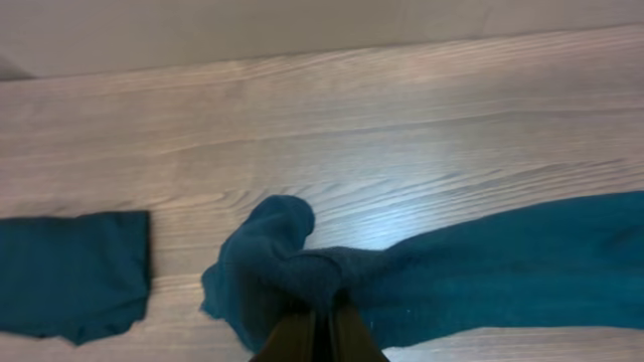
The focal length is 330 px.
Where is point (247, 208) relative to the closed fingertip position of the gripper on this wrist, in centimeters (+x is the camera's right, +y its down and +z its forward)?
(-11.8, 0.8, 41.7)

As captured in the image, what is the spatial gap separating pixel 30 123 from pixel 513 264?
791mm

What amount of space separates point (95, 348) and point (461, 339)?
1.674ft

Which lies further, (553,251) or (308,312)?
(553,251)

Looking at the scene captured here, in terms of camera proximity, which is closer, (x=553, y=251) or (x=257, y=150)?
(x=553, y=251)

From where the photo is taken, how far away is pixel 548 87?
0.563 metres

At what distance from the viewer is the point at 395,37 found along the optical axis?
1.918 ft

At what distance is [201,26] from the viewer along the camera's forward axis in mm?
524

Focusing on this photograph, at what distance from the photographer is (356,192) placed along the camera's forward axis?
0.515 metres

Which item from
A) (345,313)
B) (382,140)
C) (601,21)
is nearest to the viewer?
(345,313)

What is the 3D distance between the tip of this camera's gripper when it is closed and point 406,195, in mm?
436

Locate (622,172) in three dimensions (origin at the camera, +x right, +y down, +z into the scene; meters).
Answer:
(0.473, -0.015, 0.511)

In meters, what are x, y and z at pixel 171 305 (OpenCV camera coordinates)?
(-0.219, 0.179, 0.470)

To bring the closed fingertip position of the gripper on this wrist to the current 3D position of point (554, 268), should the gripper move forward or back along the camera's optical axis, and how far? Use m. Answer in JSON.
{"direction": "forward", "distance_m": 0.283}

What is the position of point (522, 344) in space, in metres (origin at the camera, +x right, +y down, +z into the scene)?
(0.271, 0.221, 0.440)

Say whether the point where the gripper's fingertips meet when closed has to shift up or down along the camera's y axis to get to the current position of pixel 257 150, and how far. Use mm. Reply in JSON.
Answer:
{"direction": "up", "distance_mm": 86}

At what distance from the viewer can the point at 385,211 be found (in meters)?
0.504

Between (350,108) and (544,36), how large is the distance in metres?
0.390

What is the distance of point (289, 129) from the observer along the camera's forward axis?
55.4 centimetres

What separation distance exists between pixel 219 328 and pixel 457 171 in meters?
0.428

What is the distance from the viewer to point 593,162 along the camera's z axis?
1.698 ft

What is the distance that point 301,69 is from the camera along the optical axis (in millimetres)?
591

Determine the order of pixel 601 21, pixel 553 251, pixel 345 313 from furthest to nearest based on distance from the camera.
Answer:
pixel 601 21 → pixel 553 251 → pixel 345 313

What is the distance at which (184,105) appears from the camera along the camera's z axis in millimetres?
576

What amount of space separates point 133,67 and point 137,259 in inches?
14.44

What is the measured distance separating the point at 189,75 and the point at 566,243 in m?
0.631

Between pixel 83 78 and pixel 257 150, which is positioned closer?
pixel 257 150
